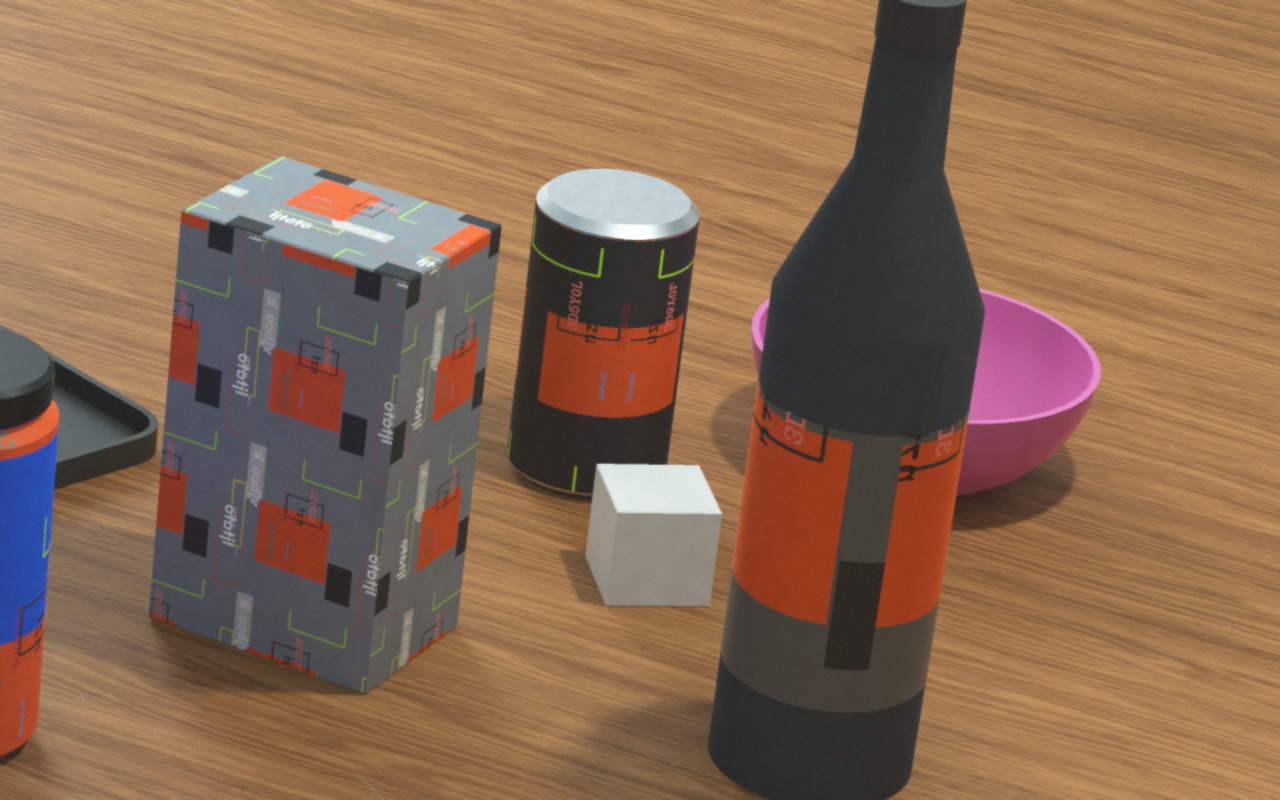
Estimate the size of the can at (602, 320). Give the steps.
Actual size ≈ 13.4 cm
Edge pixels: (579, 498), (622, 170)
Apparent size = sqrt((622 - 579)^2 + (498 - 170)^2) = 331 px
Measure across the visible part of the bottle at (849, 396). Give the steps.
Actual size ≈ 7.5 cm
Edge pixels: (757, 384), (968, 413)
Apparent size = sqrt((968 - 757)^2 + (413 - 384)^2) = 213 px
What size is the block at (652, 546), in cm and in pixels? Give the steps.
Actual size ≈ 5.6 cm
Edge pixels: (652, 605), (654, 465)
Apparent size = sqrt((654 - 652)^2 + (605 - 465)^2) = 140 px
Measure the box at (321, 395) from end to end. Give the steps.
Actual size ≈ 18.3 cm
Edge pixels: (291, 667), (346, 177)
Apparent size = sqrt((346 - 291)^2 + (667 - 177)^2) = 493 px
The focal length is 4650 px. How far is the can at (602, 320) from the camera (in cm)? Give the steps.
Depth = focal length * actual size / apparent size = 4650 * 13.4 / 331 = 188.2 cm
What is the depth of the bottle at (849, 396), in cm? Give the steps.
Depth = focal length * actual size / apparent size = 4650 * 7.5 / 213 = 163.7 cm
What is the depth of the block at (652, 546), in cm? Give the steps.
Depth = focal length * actual size / apparent size = 4650 * 5.6 / 140 = 186.0 cm
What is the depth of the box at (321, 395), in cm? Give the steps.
Depth = focal length * actual size / apparent size = 4650 * 18.3 / 493 = 172.6 cm
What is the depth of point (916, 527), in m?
1.642
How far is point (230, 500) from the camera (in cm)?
171.8
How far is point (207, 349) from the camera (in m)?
1.700
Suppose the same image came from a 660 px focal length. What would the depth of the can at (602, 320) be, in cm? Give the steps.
Depth = focal length * actual size / apparent size = 660 * 13.4 / 331 = 26.7 cm
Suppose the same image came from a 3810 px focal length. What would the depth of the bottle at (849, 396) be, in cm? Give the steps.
Depth = focal length * actual size / apparent size = 3810 * 7.5 / 213 = 134.2 cm
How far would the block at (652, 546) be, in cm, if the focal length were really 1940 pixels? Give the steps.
Depth = focal length * actual size / apparent size = 1940 * 5.6 / 140 = 77.6 cm
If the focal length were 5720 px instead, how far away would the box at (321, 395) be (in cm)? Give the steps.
Depth = focal length * actual size / apparent size = 5720 * 18.3 / 493 = 212.3 cm
